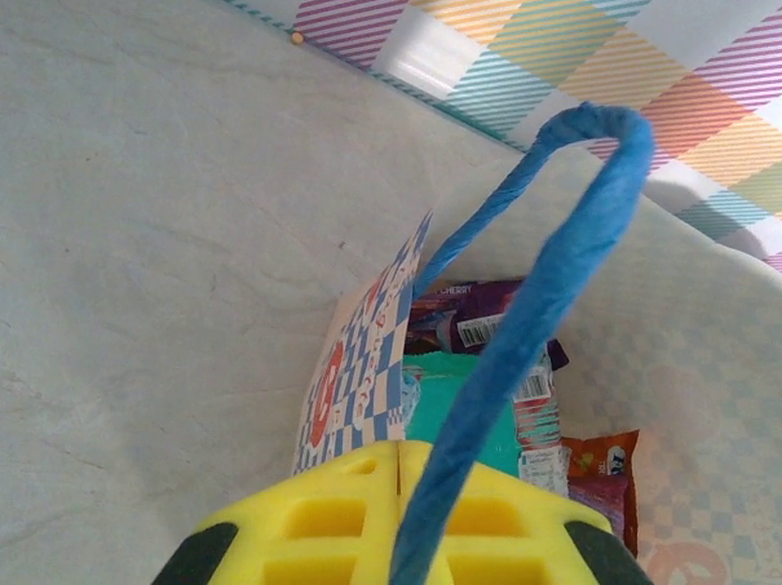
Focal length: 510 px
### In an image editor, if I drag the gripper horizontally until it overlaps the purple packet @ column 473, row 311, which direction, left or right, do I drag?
Right

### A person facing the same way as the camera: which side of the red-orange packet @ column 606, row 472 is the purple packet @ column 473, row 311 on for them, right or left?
Left

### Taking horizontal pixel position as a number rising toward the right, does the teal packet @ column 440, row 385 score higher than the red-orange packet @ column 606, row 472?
No

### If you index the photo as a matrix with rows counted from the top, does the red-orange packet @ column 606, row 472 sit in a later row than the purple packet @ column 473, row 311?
Yes

